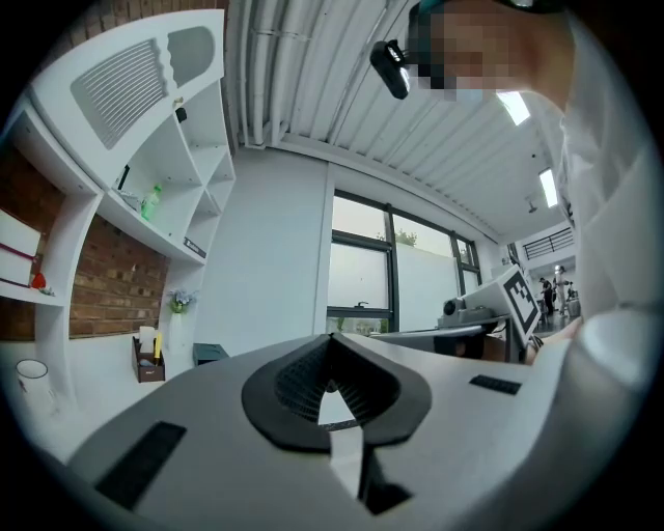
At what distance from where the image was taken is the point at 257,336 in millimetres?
1015

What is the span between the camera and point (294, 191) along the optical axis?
143.4 centimetres

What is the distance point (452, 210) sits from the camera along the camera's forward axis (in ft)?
7.221

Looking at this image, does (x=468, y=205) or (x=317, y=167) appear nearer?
(x=317, y=167)

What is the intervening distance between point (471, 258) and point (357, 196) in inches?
120.68

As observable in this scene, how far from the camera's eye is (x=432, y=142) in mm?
1397

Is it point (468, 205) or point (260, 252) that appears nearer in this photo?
point (260, 252)

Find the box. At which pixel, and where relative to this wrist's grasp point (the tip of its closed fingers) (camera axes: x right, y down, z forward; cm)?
(211, 353), offset (-55.9, 38.5, 45.8)

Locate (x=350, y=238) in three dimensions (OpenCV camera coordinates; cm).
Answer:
(24.7, -25.6, 177.8)

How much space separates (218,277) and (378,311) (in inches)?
63.32

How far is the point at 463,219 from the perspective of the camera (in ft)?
7.761

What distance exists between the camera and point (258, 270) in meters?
1.145

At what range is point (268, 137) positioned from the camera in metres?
1.286

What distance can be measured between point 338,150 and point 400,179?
899 millimetres

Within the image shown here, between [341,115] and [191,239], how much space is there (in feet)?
5.765

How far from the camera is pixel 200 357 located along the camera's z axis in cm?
49.1

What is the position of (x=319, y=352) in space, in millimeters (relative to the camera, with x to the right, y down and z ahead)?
(-6, 59, 92)

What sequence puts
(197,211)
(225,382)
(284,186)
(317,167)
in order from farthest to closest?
(317,167)
(284,186)
(197,211)
(225,382)
